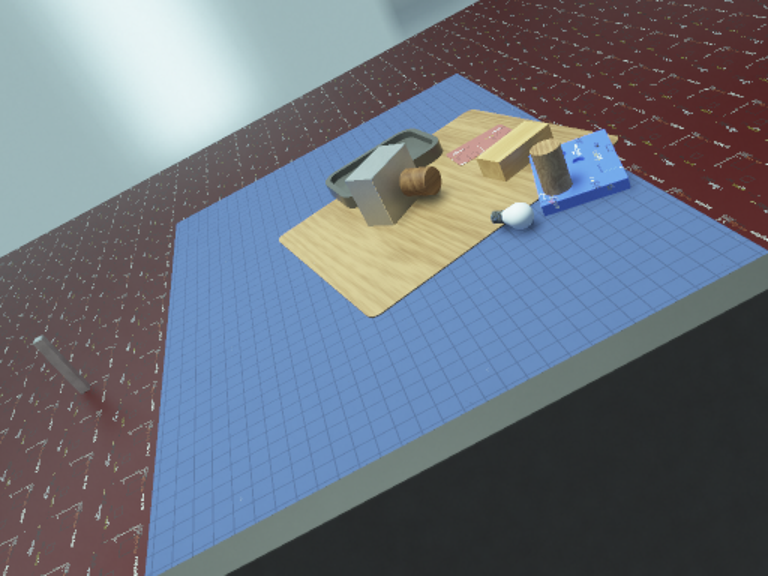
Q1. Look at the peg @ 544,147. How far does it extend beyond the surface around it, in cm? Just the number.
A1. 5

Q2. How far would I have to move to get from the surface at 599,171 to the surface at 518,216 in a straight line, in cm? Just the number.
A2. 10

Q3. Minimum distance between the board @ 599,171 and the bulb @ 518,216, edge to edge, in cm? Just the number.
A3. 1

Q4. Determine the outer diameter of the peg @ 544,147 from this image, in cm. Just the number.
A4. 3

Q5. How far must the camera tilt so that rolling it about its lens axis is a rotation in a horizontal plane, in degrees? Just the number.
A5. 59

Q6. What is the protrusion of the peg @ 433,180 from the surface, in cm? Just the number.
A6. 4

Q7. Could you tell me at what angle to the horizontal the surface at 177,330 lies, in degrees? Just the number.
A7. 0

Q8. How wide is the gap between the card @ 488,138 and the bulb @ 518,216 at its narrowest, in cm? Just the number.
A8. 17

